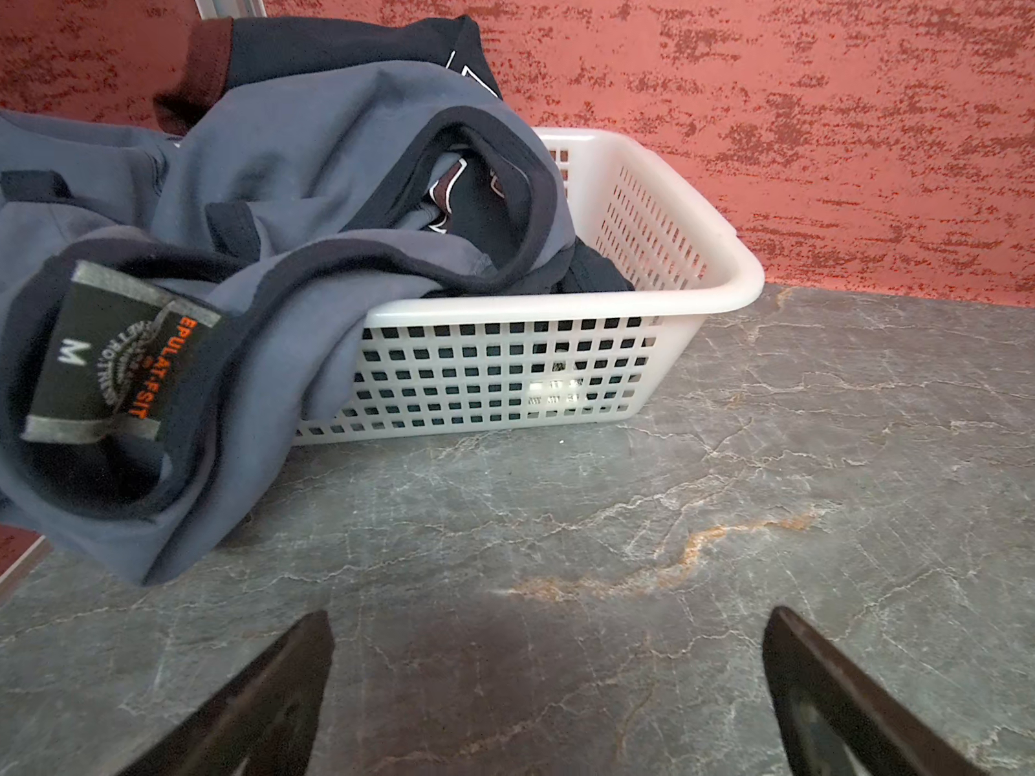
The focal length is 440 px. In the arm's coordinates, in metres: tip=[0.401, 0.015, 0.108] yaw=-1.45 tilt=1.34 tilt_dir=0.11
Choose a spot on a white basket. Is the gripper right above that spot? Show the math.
White basket: at (704, 296)
Where the gripper would land: (528, 761)
Error right in the image: about 0.066 m
Error up in the image: about 0.120 m
Image right, in the arm's axes = (cos(yaw), sin(yaw)) = (cos(-1.45), sin(-1.45)) = (0.121, -0.993)
Image up, in the arm's axes = (-sin(yaw), cos(yaw)) = (0.993, 0.121)
Move = error right * image right + error up * image up = 0.066 * (0.121, -0.993) + 0.120 * (0.993, 0.121) = (0.127, -0.051) m
Goal = tip + move = (0.401, 0.015) + (0.127, -0.051) = (0.528, -0.036) m
Distance to move = sqrt(0.127^2 + (-0.051)^2) = 0.137 m
Lined up (within 0.02 m)? 0.137 >= 0.02, so no
